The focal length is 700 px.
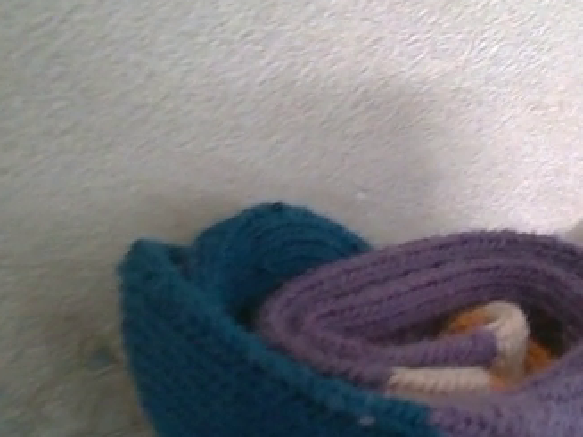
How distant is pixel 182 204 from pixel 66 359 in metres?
0.023

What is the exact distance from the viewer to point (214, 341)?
6.6cm

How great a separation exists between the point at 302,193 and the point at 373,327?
24 mm

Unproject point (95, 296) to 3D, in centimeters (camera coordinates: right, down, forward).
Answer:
(-2.3, 0.9, 8.5)

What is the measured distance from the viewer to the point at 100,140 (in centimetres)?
8.4

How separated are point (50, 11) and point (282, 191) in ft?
0.115

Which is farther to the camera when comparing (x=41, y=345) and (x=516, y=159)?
(x=516, y=159)

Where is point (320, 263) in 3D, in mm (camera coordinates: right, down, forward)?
(4, 6, 90)

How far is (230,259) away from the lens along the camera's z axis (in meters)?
0.083

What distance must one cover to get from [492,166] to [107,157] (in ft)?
0.210

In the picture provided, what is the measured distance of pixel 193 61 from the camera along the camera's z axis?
0.290 feet

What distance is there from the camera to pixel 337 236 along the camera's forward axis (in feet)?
0.315

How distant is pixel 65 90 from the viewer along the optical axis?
0.081 metres

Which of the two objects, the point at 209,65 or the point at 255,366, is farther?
the point at 209,65

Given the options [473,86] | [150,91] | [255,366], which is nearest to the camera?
[255,366]

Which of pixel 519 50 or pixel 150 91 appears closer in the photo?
pixel 150 91

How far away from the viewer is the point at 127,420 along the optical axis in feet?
0.290

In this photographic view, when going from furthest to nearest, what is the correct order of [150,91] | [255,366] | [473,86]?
[473,86]
[150,91]
[255,366]

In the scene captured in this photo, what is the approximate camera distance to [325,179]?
100 mm

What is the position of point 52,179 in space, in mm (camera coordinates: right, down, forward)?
(-26, -4, 82)

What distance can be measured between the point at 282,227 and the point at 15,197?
0.031 m

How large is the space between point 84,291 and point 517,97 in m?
0.077

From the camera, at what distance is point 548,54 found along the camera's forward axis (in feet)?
0.395
